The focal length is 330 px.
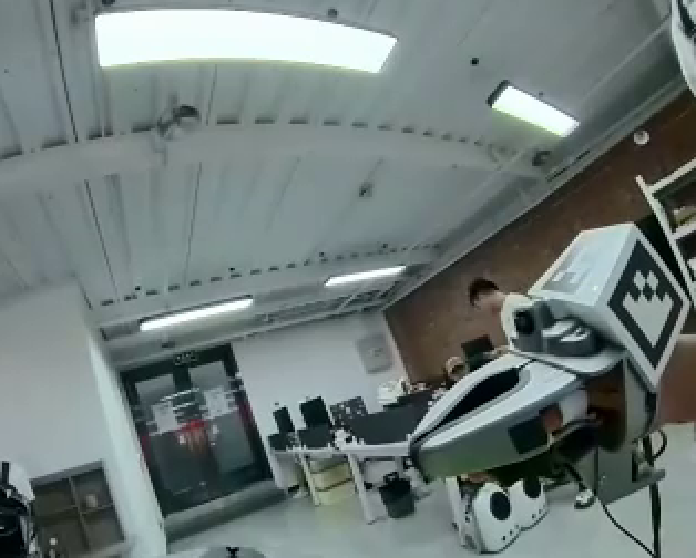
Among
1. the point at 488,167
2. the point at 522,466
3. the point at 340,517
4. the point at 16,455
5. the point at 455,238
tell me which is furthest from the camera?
the point at 455,238

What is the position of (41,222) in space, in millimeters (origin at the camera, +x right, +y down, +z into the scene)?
(-1889, -520, 1636)

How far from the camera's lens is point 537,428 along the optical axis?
0.579 feet

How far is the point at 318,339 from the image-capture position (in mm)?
5265

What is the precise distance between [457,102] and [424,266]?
3.267m

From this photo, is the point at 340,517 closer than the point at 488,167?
Yes

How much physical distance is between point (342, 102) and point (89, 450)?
290.8 cm

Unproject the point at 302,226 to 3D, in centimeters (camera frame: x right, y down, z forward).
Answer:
(-43.6, -52.9, 345.6)

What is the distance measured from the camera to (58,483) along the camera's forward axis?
134.4 centimetres

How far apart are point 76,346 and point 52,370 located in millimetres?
268

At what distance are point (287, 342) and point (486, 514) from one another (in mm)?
3744

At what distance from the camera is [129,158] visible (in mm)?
1503

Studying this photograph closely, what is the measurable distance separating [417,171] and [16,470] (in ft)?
13.082

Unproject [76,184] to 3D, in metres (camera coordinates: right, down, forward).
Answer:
(-1.543, -0.689, 1.639)

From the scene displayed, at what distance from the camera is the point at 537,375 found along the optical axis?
20.5 centimetres

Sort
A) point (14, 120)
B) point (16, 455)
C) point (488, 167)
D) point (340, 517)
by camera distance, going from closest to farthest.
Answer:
point (14, 120), point (16, 455), point (340, 517), point (488, 167)

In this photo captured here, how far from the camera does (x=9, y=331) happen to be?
1690mm

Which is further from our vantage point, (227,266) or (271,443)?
(271,443)

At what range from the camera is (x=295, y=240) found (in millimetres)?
3618

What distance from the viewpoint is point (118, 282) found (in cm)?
263.0

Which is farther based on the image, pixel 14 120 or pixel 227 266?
pixel 227 266

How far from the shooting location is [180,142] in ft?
5.511

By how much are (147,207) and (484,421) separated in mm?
2526
